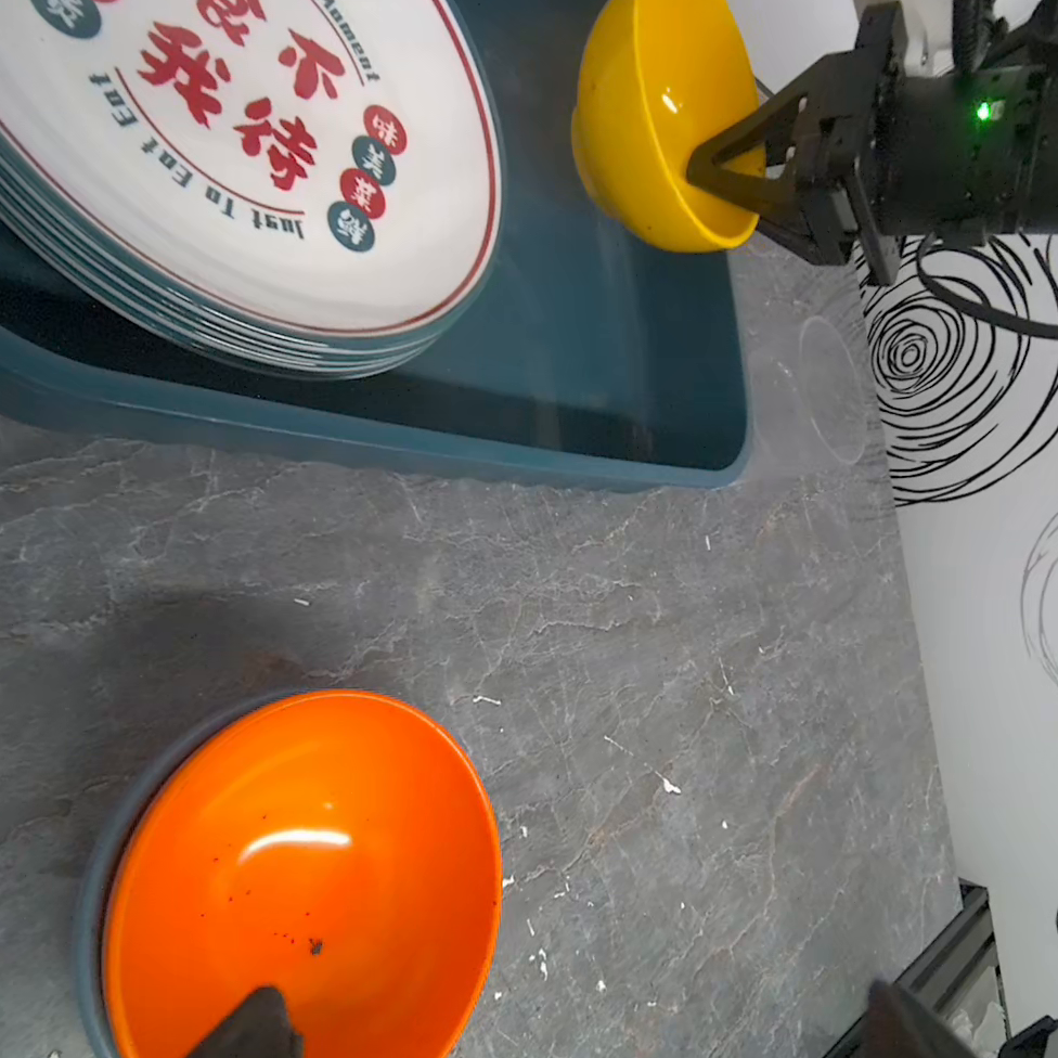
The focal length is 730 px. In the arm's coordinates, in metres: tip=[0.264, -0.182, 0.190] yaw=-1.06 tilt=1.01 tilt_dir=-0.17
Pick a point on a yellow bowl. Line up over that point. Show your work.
Yellow bowl: at (650, 132)
Where the gripper would land: (181, 911)
Error right in the image ≈ 0.114 m
Error up in the image ≈ 0.265 m
Image right, in the arm's axes = (cos(yaw), sin(yaw)) = (cos(-1.06), sin(-1.06)) = (0.489, -0.872)
Image up, in the arm's axes = (-sin(yaw), cos(yaw)) = (0.872, 0.489)
Move = error right × image right + error up × image up = 0.114 × (0.489, -0.872) + 0.265 × (0.872, 0.489) = (0.287, 0.030) m
Target = tip + move = (0.264, -0.182) + (0.287, 0.030) = (0.551, -0.152) m
Length of the move = √(0.287² + 0.030²) = 0.289 m
Already lined up (within 0.02 m)? 0.289 ≥ 0.02, so no
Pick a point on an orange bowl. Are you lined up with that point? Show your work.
Orange bowl: at (311, 864)
Where the gripper would land: (181, 911)
Error right in the image ≈ 0.048 m
Error up in the image ≈ 0.008 m
Image right, in the arm's axes = (cos(yaw), sin(yaw)) = (cos(-1.06), sin(-1.06)) = (0.489, -0.872)
Image up, in the arm's axes = (-sin(yaw), cos(yaw)) = (0.872, 0.489)
Move = error right × image right + error up × image up = 0.048 × (0.489, -0.872) + 0.008 × (0.872, 0.489) = (0.030, -0.038) m
Target = tip + move = (0.264, -0.182) + (0.030, -0.038) = (0.294, -0.220) m
Length of the move = √(0.030² + (-0.038)²) = 0.048 m
Lined up (within 0.02 m)? 0.048 ≥ 0.02, so no
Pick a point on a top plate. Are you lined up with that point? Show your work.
Top plate: at (239, 95)
Where the gripper would land: (181, 911)
Error right in the image ≈ -0.010 m, ignoring height (the point only appears right of the landing spot because of the viewpoint)
Error up in the image ≈ 0.248 m
Image right, in the arm's axes = (cos(yaw), sin(yaw)) = (cos(-1.06), sin(-1.06)) = (0.489, -0.872)
Image up, in the arm's axes = (-sin(yaw), cos(yaw)) = (0.872, 0.489)
Move = error right × image right + error up × image up = -0.010 × (0.489, -0.872) + 0.248 × (0.872, 0.489) = (0.211, 0.130) m
Target = tip + move = (0.264, -0.182) + (0.211, 0.130) = (0.475, -0.052) m
Length of the move = √(0.211² + 0.130²) = 0.248 m
Lined up (within 0.02 m)? 0.248 ≥ 0.02, so no
